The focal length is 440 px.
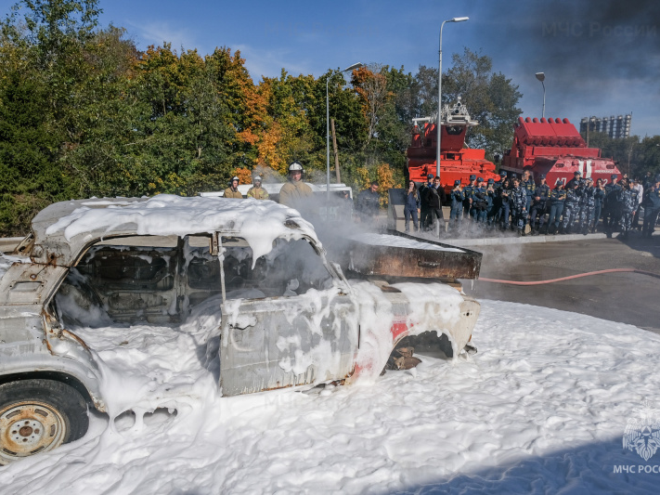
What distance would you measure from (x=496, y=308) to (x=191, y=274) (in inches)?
173

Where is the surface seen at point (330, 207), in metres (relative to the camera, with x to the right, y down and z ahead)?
(0.00, -0.83, 9.02)

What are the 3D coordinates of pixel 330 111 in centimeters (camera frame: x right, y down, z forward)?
(9, -1055, 3402)

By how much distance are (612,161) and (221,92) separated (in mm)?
22801

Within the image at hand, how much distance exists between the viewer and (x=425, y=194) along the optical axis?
43.2 feet

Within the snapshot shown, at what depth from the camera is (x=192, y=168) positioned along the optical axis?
20835mm

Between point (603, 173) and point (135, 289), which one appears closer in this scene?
point (135, 289)

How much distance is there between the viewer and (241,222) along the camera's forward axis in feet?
11.1

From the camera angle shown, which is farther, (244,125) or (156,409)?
(244,125)

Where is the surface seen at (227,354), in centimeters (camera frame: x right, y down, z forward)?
(-73, 77, 318)

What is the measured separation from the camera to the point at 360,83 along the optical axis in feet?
126

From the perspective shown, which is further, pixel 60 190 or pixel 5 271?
pixel 60 190

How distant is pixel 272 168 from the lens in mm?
27409

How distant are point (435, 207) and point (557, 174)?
633cm

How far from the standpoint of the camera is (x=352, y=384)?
3.78m

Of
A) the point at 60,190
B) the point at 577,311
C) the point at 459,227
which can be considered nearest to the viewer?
the point at 577,311

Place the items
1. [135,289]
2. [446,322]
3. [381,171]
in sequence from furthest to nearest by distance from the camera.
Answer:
[381,171] → [135,289] → [446,322]

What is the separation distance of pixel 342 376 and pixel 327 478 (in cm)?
93

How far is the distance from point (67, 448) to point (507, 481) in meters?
2.90

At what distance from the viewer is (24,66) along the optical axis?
12.0 metres

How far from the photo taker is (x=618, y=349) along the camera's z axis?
4.72m

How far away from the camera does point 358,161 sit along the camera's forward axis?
1302 inches

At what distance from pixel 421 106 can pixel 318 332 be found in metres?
43.0
